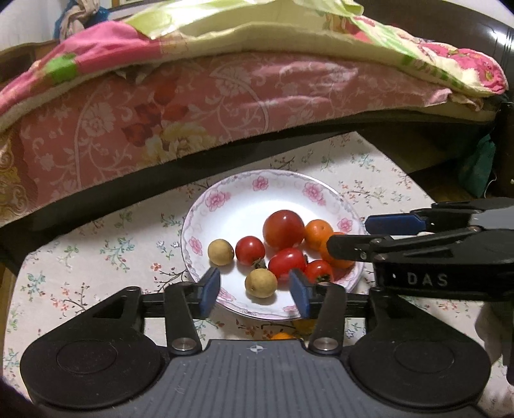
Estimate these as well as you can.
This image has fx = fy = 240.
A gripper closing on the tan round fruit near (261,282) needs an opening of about 27 millimetres.
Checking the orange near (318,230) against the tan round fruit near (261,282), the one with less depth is the tan round fruit.
